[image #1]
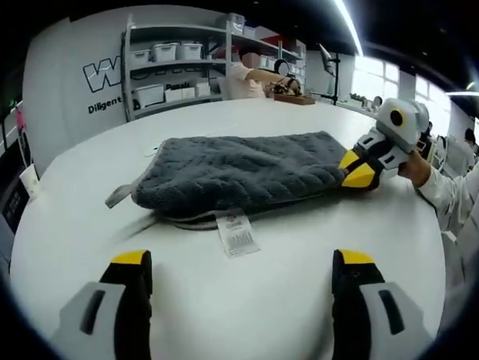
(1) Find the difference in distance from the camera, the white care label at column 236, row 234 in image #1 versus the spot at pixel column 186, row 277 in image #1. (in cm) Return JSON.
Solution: {"answer_cm": 4.1}
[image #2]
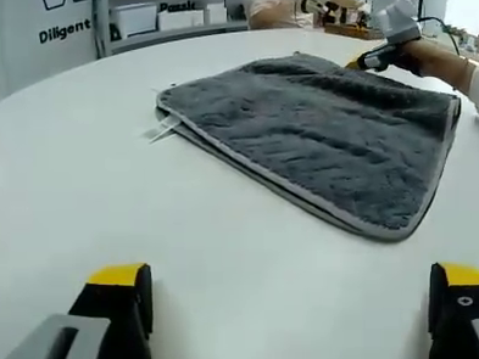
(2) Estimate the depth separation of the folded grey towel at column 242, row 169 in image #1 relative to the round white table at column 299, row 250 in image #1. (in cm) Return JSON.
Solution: {"answer_cm": 6.1}
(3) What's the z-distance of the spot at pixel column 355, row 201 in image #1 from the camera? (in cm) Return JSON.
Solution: {"answer_cm": 18.3}
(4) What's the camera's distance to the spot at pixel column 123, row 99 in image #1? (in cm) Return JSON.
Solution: {"answer_cm": 168.6}
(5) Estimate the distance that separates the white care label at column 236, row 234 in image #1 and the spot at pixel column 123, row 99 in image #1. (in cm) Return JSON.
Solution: {"answer_cm": 259.1}
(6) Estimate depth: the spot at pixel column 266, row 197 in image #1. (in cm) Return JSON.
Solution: {"answer_cm": 16.0}
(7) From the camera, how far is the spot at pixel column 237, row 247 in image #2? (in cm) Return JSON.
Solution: {"answer_cm": 15.3}
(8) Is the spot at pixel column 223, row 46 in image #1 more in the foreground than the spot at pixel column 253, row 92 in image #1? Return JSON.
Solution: {"answer": false}
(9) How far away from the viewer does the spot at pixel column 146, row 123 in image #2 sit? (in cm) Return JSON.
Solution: {"answer_cm": 30.2}
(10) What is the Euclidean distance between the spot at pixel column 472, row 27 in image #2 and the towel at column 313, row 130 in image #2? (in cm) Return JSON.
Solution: {"answer_cm": 602.6}
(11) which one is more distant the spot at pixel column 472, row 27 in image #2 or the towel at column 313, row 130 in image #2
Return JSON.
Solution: {"answer": "spot at pixel column 472, row 27 in image #2"}
